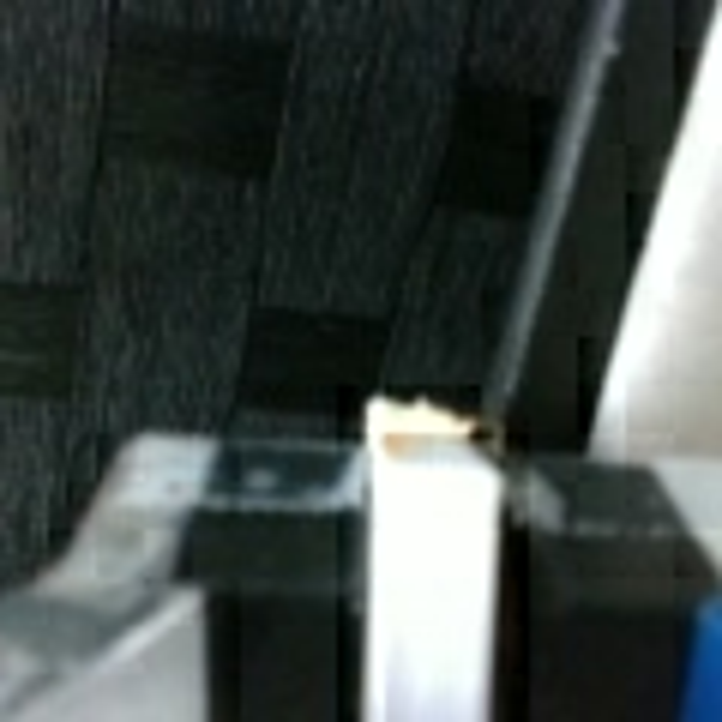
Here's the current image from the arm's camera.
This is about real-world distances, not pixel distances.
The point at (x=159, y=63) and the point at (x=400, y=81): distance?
0.050m

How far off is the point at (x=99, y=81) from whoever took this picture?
0.185m

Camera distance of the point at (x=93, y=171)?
0.194m

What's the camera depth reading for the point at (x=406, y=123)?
0.201m

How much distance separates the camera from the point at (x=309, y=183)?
0.204m

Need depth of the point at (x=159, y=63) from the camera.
0.186m

